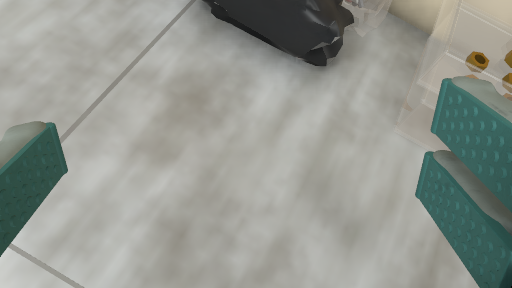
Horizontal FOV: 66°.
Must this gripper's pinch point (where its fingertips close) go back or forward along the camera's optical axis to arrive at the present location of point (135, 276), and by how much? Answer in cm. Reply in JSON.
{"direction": "forward", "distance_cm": 13.6}

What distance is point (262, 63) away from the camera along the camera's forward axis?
37.5 centimetres

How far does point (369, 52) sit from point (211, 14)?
0.17m

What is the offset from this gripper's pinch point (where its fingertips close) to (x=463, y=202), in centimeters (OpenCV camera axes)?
(6.2, 1.7, -1.9)

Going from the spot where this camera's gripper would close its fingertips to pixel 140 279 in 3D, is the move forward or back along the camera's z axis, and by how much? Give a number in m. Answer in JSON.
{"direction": "forward", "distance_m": 0.136}

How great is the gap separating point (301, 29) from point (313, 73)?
0.167 feet

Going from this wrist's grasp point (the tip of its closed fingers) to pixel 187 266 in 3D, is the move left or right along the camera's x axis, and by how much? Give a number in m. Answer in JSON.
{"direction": "left", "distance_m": 0.045}

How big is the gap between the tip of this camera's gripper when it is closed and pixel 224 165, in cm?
19.0

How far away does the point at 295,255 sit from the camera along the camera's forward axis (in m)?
0.30

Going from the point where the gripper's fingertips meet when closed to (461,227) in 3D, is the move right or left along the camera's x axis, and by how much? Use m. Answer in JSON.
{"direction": "right", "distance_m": 0.062}

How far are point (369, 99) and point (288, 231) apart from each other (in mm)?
161

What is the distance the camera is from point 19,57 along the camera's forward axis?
32.5 centimetres

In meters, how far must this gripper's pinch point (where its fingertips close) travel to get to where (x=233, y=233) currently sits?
0.18

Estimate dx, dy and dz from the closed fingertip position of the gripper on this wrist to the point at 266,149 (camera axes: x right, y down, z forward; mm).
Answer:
(12, 5, 203)

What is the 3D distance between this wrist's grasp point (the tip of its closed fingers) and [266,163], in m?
0.20

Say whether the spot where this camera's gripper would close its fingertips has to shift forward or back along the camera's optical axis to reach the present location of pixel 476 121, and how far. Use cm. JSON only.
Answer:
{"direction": "back", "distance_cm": 2.6}

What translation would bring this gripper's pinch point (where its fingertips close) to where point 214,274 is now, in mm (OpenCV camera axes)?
(-26, 93, 147)

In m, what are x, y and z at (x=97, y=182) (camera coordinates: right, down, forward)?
(-0.117, 0.028, 0.291)

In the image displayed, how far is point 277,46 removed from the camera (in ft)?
1.26

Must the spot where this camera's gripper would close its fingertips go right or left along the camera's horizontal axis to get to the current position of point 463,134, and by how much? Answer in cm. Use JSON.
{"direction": "right", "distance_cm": 6.1}
